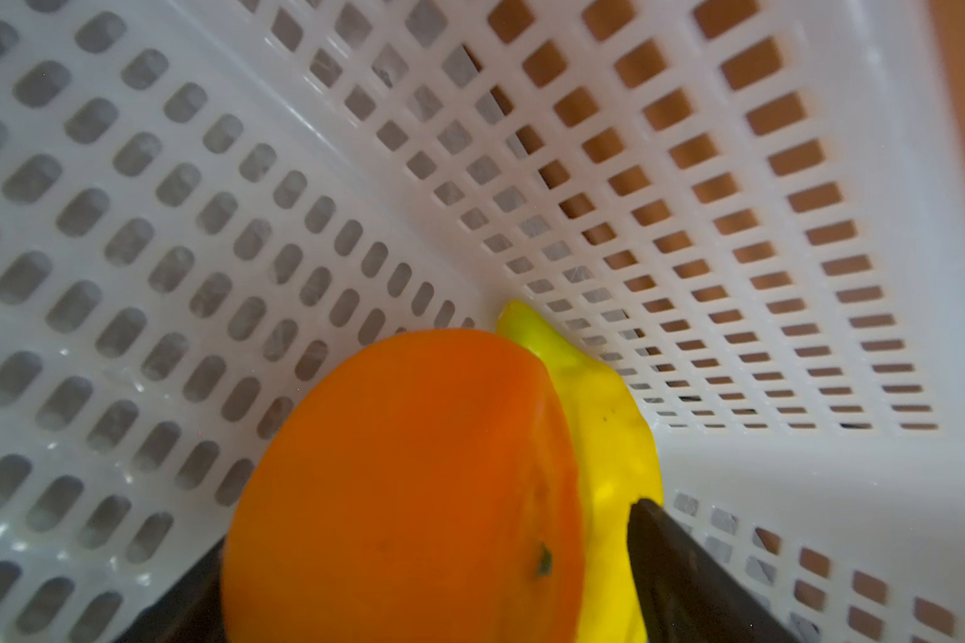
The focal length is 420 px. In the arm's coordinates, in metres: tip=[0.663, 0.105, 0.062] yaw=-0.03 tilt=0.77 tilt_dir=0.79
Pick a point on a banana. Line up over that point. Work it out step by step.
Banana: at (610, 438)
Going straight down, the gripper lands at: (453, 528)
Error right in the image ≈ 0.062 m
Error up in the image ≈ 0.009 m
Image right, in the arm's axes = (cos(yaw), sin(yaw)) = (cos(-0.03), sin(-0.03)) = (1.000, -0.030)
Image up, in the arm's axes = (-sin(yaw), cos(yaw)) = (0.030, 1.000)
Move = error right * image right + error up * image up = 0.062 * (1.000, -0.030) + 0.009 * (0.030, 1.000) = (0.062, 0.007) m
Goal = tip + move = (0.663, 0.105) + (0.062, 0.007) = (0.725, 0.112) m
Length of the move = sqrt(0.062^2 + 0.007^2) = 0.062 m
Lined up to begin with (within 0.02 m)? 0.062 >= 0.02, so no
